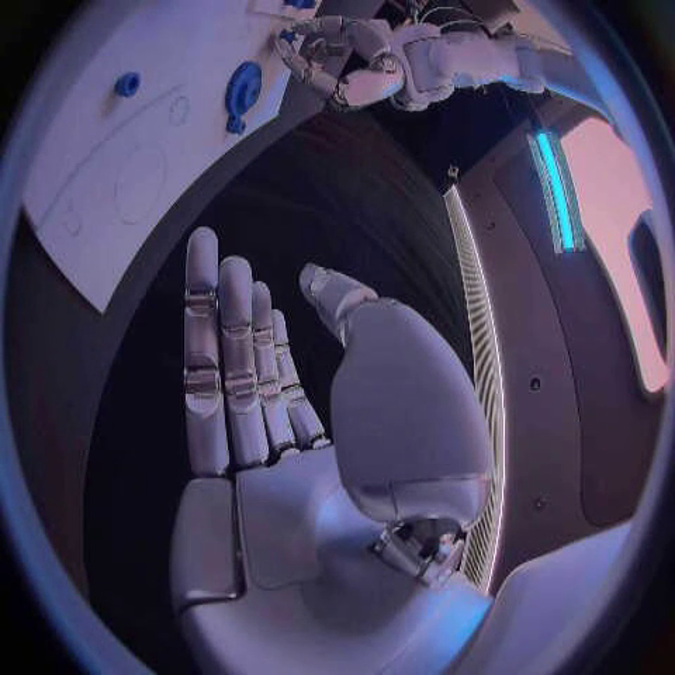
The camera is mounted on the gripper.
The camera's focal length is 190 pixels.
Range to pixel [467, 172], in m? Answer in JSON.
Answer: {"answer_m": 2.13}
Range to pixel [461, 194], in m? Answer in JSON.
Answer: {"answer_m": 2.18}
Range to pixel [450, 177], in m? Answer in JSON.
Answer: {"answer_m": 2.30}
